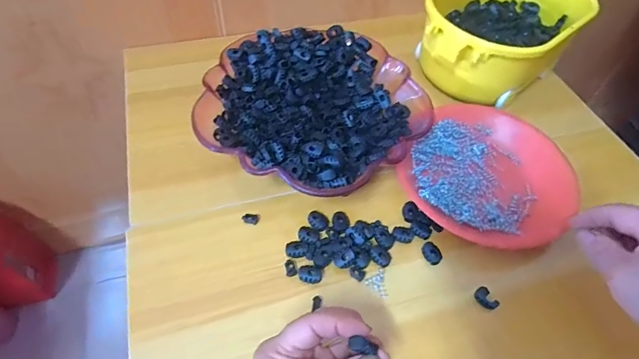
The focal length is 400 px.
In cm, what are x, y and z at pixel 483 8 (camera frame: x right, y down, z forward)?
(22.5, -23.4, 55.2)

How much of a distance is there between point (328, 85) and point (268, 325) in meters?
0.287

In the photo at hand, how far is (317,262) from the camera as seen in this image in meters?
0.383

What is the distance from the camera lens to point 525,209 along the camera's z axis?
43.4cm

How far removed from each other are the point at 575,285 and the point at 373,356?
21.9 cm

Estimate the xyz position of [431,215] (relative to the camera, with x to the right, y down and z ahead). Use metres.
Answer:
(0.112, 0.036, 0.401)

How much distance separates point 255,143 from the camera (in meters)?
0.423

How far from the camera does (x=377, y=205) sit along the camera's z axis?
44.0 centimetres

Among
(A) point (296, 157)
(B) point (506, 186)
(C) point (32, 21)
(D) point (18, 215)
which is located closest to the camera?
(A) point (296, 157)

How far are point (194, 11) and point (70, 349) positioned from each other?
0.745 metres

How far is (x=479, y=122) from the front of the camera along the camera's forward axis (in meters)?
0.499

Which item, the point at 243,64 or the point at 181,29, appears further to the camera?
the point at 181,29

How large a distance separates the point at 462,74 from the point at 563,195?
181 millimetres

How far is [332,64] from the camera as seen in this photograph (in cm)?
49.7

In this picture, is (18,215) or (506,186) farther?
(18,215)

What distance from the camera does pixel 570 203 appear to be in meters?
0.424

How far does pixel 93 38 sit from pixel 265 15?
24.0 centimetres

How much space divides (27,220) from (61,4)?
0.473 metres

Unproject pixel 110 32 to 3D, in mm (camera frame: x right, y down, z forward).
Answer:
(-291, -204, 559)

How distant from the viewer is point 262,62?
481 millimetres

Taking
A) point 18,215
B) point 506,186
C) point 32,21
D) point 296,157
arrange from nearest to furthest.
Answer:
point 296,157
point 506,186
point 32,21
point 18,215

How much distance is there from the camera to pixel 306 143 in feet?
1.381

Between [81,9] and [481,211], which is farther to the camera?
[81,9]
